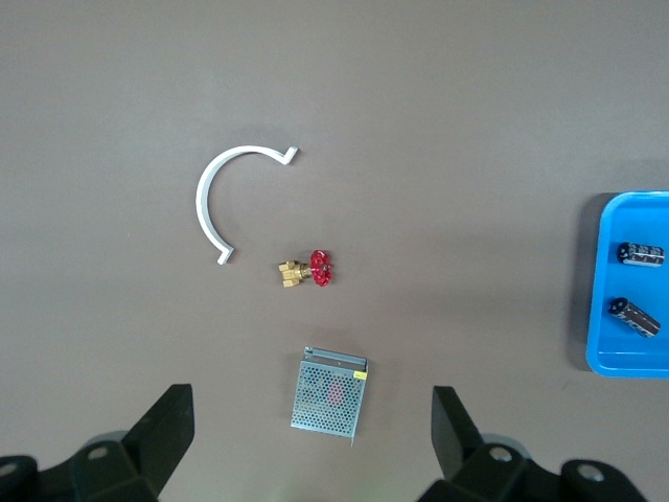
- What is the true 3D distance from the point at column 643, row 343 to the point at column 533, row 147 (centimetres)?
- 33.5 centimetres
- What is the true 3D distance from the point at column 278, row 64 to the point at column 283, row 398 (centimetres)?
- 50.3 centimetres
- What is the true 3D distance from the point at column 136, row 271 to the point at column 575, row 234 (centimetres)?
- 65.6 centimetres
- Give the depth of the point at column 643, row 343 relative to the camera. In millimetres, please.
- About 595 millimetres.
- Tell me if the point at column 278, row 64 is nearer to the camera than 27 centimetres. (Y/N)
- N
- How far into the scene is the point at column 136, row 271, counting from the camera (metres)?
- Around 0.625 metres.
